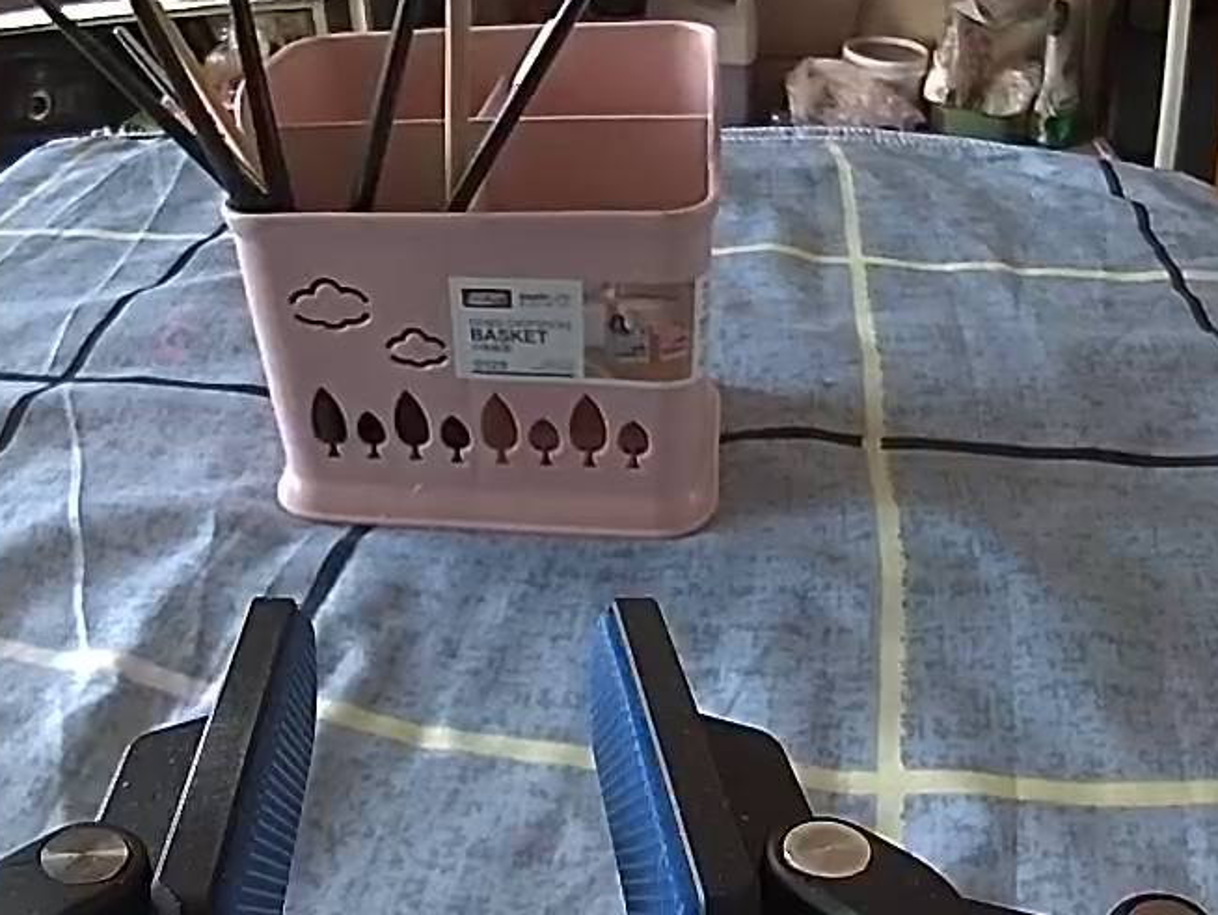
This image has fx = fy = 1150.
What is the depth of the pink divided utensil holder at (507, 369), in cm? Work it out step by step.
True size ~ 13.7 cm
Edges: (244, 278), (704, 278)
Apparent size = 704 - 244 = 460 px
Distance from the camera = focal length * true size / apparent size = 1150 * 13.7 / 460 = 34.2 cm
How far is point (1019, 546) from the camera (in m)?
0.32
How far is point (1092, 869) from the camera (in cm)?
21.7
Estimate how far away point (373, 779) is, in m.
0.28
